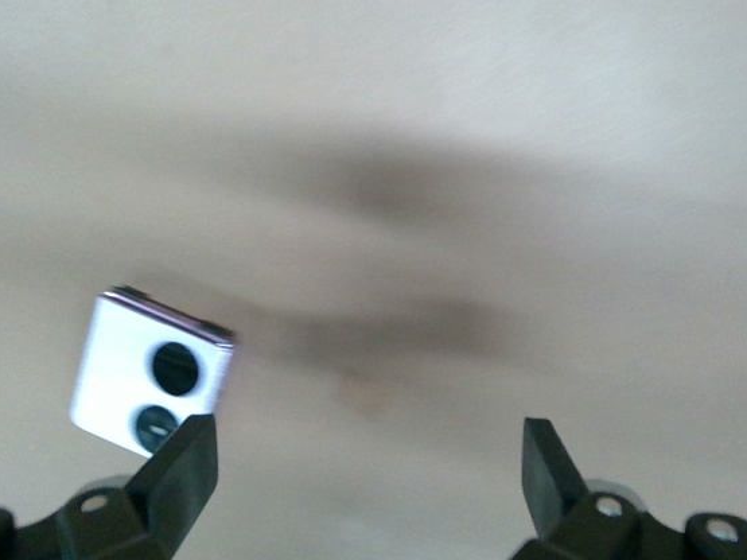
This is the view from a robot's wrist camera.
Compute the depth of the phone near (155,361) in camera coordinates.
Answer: roughly 276 mm
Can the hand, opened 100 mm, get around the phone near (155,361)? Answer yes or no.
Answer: yes
